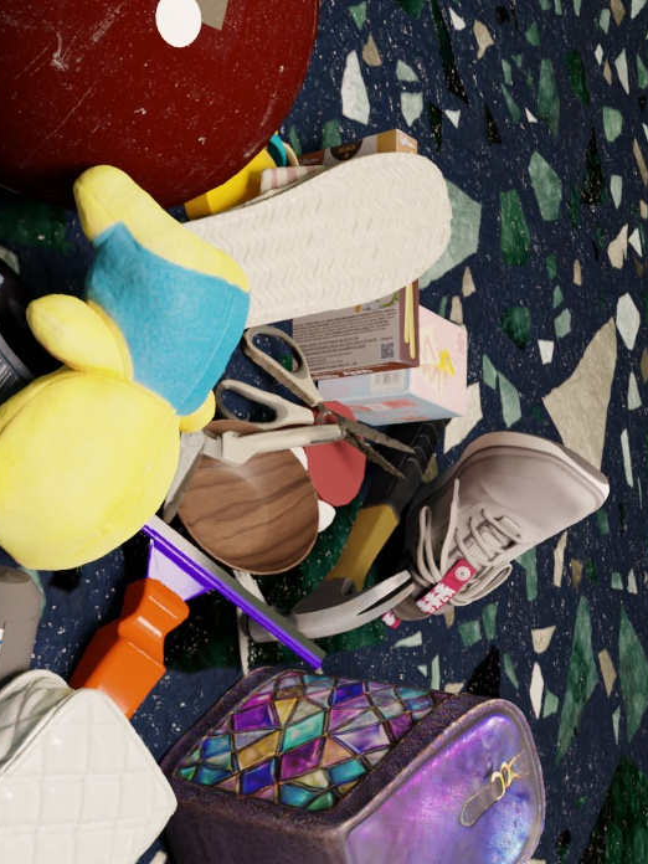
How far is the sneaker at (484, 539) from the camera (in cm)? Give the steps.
Edges: (385, 617), (587, 460)
Physical size across the view ≈ 20.8 cm
Size in the image = √((587 - 385)² + (617 - 460)²) = 256 px
Focal length ≈ 1140 px
Depth = focal length × physical size / size in the image = 1140 × 20.8 / 256 = 92.6 cm
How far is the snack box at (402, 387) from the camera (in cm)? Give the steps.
Edges: (318, 381), (467, 381)
Physical size across the view ≈ 12.6 cm
Size in the image = 467 - 318 = 149 px
Depth = focal length × physical size / size in the image = 1140 × 12.6 / 149 = 96.4 cm
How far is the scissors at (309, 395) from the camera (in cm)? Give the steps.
Edges: (222, 449), (414, 449)
Physical size across the view ≈ 14.7 cm
Size in the image = 414 - 222 = 192 px
Depth = focal length × physical size / size in the image = 1140 × 14.7 / 192 = 87.3 cm
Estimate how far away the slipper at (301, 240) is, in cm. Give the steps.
Edges: (217, 249), (436, 165)
Physical size across the view ≈ 17.2 cm
Size in the image = √((436 - 217)² + (249 - 165)²) = 235 px
Depth = focal length × physical size / size in the image = 1140 × 17.2 / 235 = 83.4 cm
